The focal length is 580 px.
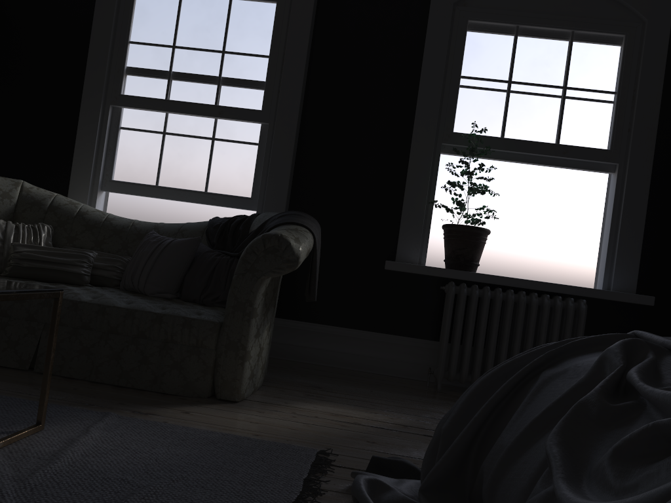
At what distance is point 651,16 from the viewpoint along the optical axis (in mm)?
4471

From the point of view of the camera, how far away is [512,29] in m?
4.62

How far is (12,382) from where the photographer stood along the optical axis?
2936 millimetres

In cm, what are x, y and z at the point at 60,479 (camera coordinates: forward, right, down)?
(184, -87, 69)

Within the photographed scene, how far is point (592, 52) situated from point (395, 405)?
3161 mm

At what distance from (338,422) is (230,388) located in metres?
0.61

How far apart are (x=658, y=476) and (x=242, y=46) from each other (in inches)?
180

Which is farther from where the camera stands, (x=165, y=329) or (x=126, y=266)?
(x=126, y=266)

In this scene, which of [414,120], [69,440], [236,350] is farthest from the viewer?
[414,120]

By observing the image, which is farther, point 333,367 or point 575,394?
point 333,367

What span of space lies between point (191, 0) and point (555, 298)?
3.79m

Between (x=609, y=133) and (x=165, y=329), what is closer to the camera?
(x=165, y=329)

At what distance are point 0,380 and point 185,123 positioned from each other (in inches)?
105

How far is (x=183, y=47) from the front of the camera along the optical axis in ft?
15.9

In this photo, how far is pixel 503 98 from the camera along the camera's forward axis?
15.1 ft

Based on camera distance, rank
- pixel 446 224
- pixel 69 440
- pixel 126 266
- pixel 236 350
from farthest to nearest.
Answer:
pixel 446 224 → pixel 126 266 → pixel 236 350 → pixel 69 440

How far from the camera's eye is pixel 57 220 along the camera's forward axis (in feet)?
14.0

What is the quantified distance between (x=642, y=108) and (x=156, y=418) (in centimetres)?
412

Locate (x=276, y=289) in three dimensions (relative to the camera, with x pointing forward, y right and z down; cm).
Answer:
(356, -36, 16)

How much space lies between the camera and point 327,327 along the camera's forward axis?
4.77m

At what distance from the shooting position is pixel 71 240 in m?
4.22

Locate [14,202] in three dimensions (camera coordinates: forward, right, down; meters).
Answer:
(4.20, -2.32, -0.44)

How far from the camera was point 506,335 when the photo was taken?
4.27 m
